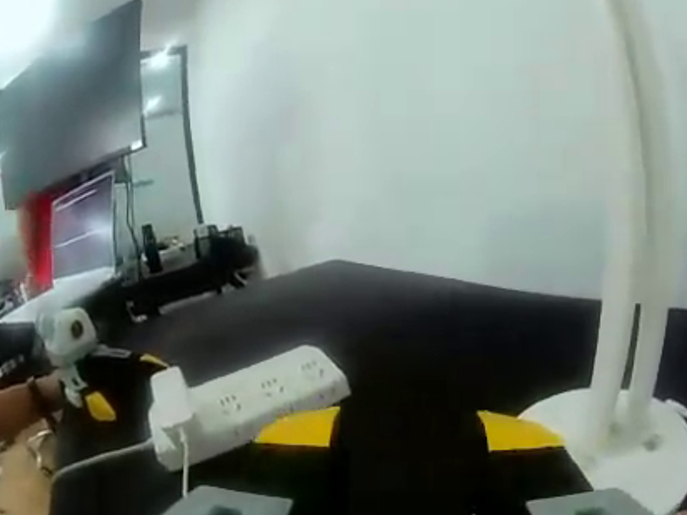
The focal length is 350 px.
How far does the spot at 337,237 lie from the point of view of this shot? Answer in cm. 94.8
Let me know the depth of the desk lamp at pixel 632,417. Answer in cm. 15.2
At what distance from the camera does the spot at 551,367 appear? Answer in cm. 28.8
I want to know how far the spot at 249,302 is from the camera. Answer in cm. 73.1
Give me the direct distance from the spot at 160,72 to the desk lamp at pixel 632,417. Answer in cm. 319.0
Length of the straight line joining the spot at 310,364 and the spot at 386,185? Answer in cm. 47.5
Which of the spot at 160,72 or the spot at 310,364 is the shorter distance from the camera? spot at 310,364
